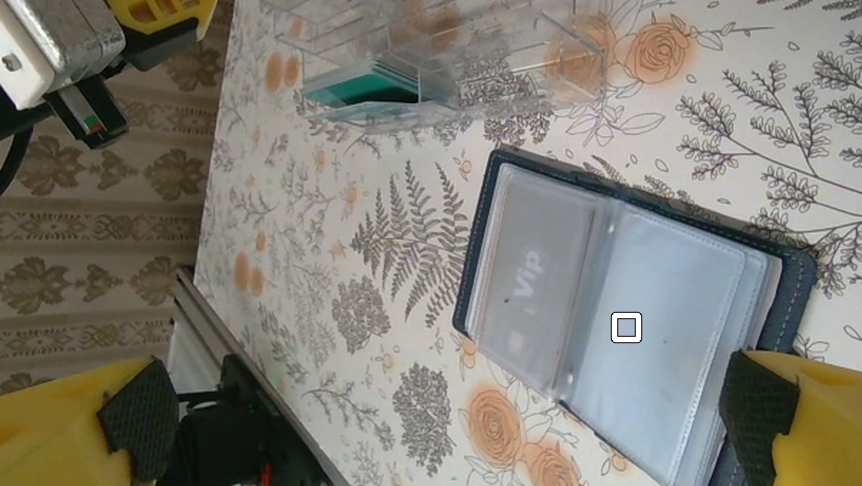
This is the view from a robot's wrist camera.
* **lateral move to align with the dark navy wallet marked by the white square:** 7 cm right.
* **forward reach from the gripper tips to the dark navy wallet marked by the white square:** 11 cm.
